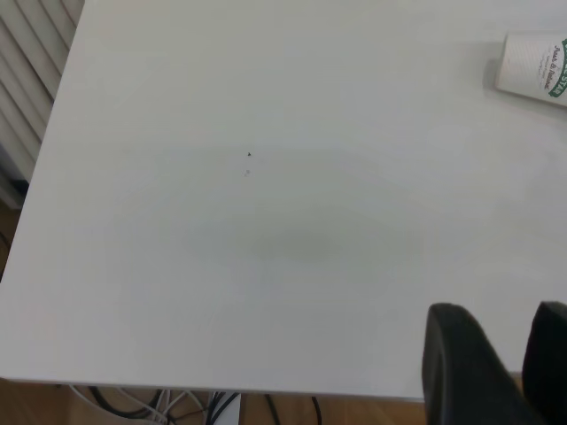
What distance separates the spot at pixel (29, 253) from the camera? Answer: Depth: 521 millimetres.
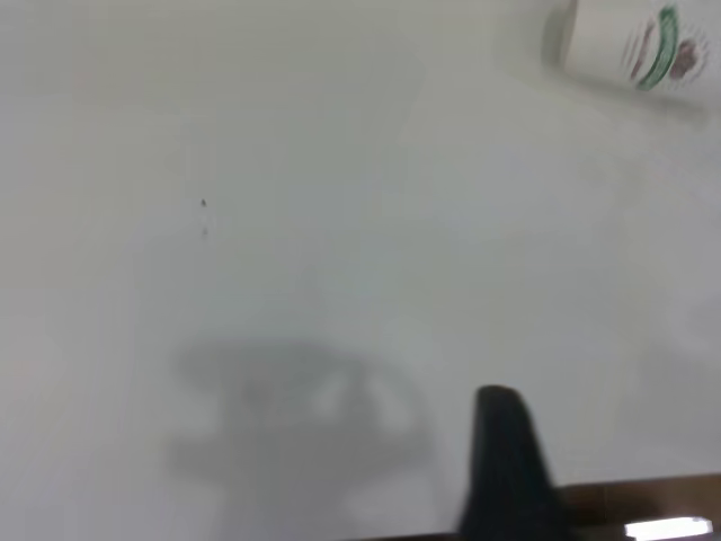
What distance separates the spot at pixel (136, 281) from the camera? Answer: Depth: 472 millimetres.
